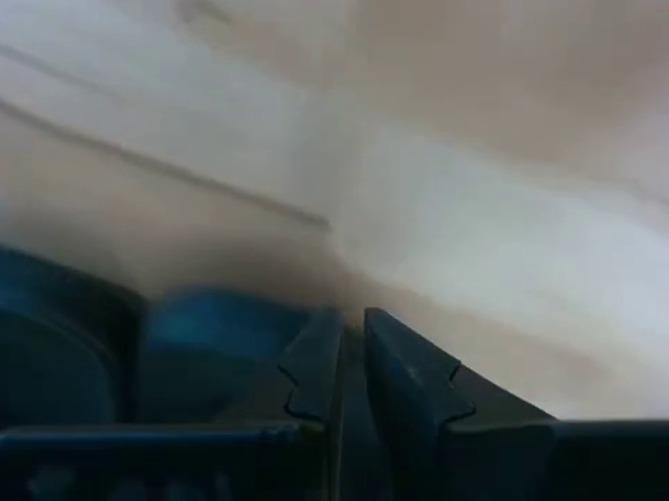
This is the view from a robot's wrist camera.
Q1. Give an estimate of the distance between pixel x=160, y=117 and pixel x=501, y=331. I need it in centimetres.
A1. Roughly 11.3cm in a straight line.

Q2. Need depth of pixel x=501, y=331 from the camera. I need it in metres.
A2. It's 0.139m away.

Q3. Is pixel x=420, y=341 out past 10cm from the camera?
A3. No

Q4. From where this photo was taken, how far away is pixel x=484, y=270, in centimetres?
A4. Its depth is about 12.5cm.

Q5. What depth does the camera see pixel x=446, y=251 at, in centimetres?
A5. The camera is 12.2cm from pixel x=446, y=251.

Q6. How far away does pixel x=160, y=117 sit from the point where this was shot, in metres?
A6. Close to 0.107m.

